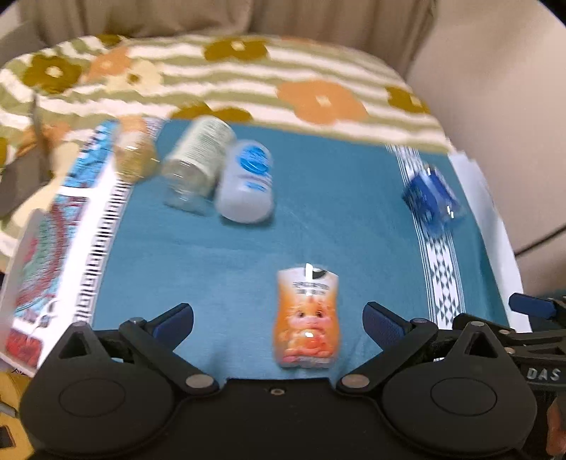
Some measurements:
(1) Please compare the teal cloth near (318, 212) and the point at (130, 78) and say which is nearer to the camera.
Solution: The teal cloth near (318, 212) sits closer.
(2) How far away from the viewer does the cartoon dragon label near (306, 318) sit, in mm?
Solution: It's about 205 millimetres away.
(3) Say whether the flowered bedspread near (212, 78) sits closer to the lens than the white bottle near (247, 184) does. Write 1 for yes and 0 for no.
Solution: 0
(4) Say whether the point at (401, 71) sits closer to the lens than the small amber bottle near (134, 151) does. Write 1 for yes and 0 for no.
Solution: 0
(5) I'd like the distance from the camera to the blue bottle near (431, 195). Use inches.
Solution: I'd say 11.8 inches.
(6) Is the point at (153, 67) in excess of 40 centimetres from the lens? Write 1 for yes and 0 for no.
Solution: 1
